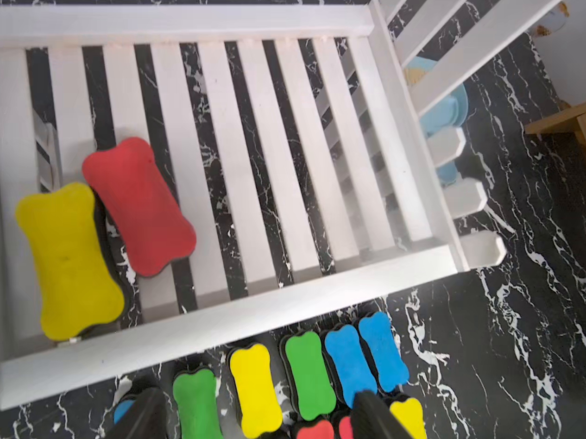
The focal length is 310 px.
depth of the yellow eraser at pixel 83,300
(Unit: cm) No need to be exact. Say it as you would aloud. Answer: fifteen centimetres
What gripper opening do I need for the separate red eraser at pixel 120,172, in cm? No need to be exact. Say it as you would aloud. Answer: three centimetres
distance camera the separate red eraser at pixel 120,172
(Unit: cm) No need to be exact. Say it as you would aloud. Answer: sixteen centimetres
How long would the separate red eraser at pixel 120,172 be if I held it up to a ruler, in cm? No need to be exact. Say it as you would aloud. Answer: six centimetres
